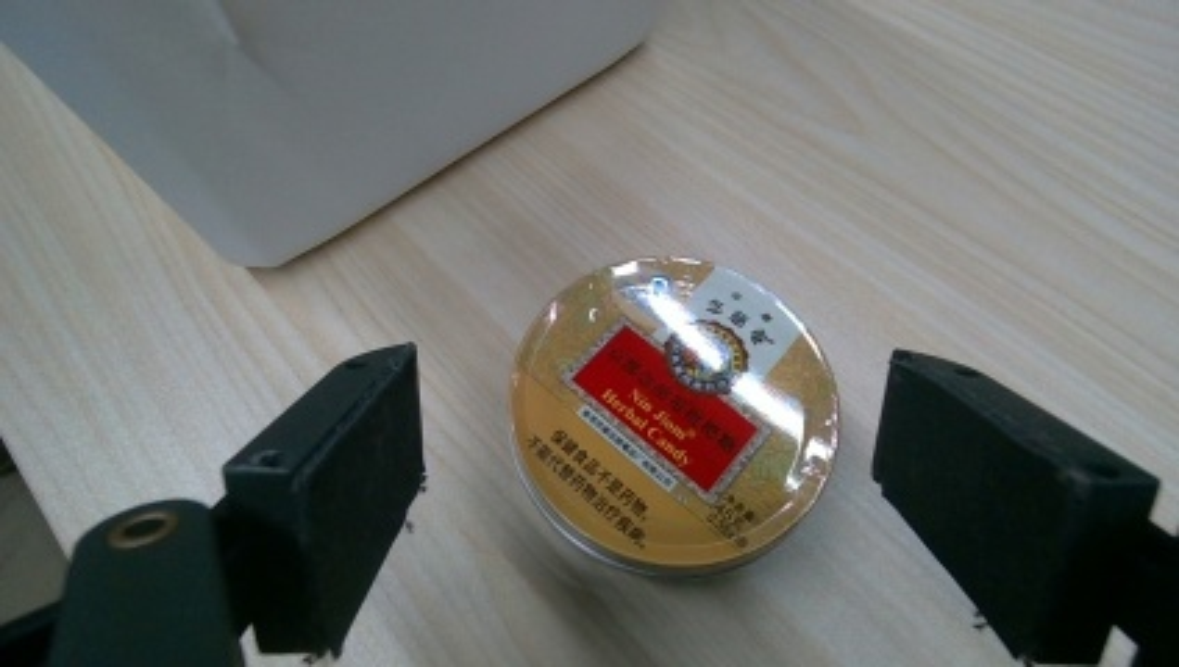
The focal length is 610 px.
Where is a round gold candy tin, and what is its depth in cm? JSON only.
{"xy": [677, 398], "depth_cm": 12.4}
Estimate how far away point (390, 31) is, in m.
0.131
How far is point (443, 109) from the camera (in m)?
0.160
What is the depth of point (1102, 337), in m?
0.163
